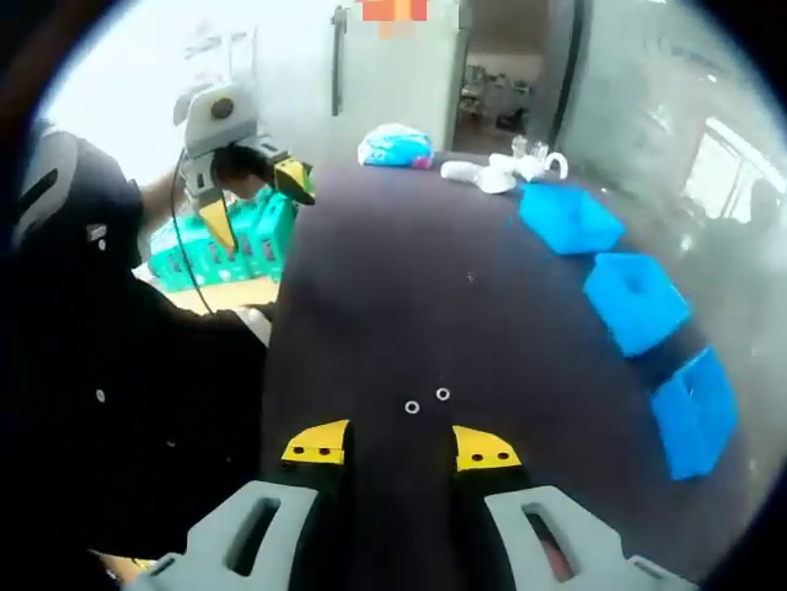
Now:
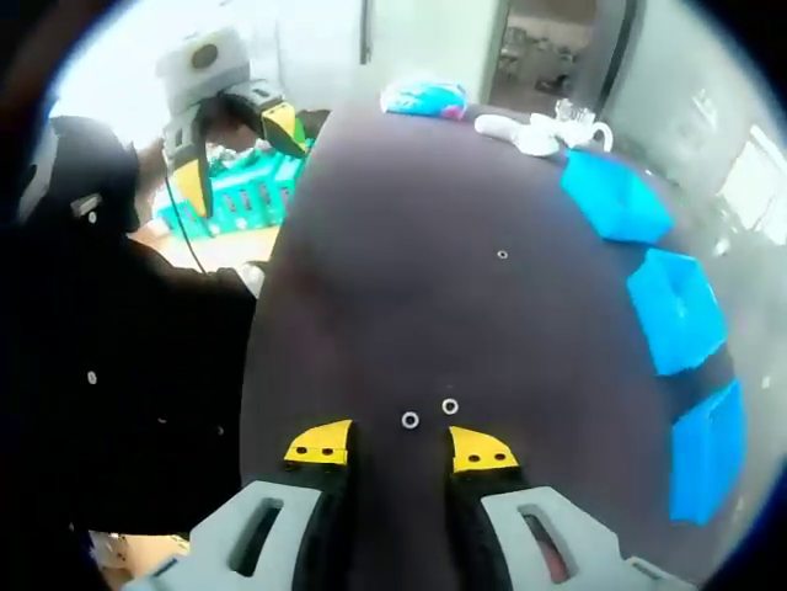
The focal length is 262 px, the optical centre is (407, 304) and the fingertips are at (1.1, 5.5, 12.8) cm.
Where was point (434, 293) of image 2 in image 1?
[419, 311]
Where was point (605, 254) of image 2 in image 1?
[563, 268]
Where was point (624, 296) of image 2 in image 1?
[584, 299]
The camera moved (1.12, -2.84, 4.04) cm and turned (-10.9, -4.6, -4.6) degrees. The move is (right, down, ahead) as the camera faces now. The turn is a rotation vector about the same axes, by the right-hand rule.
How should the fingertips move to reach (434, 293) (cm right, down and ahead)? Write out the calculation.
Match in image 1: (419, 311)
Lens distortion: small
With the camera's turn undone = (419, 311) rotated by (10.9, 4.6, 4.6) degrees = (442, 262)
Parallax in y = 262 - 293 = -31 px
Pixels from centre = 262 - 304 = -42 px
Depth = (focal length * move down - pixels from centre * move ahead) / parallax = (262 * (-2.84) - (-42) * 4.04) / (-31) = (-744.08 - (-169.68)) / (-31) = -574.4 / (-31) = 18.5 cm
Right of the camera = (x - centre x) * depth / focal length = (434 - 407) * 18.5 / 262 = 1.9 cm
Down from the camera = (y - centre y) * depth / focal length = (293 - 304) * 18.5 / 262 = -0.8 cm
From the fingertips = (right, down, depth) - fingertips = (1.9, -0.8, 18.5) - (1.1, 5.5, 12.8) = (0.8, -6.3, 5.7) cm
Between the fingers? no
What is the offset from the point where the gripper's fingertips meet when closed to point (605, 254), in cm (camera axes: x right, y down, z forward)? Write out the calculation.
Match in image 1: (563, 268)
Lens distortion: too large to triangulate
Depth ≈ 22.5 cm
Right of the camera ≈ 22.0 cm
Down from the camera ≈ -5.6 cm
From the fingertips = (right, down, depth) - fingertips = (22.0, -5.6, 22.5) - (1.1, 5.5, 12.8) = (20.9, -11.1, 9.7) cm
Between the fingers? no
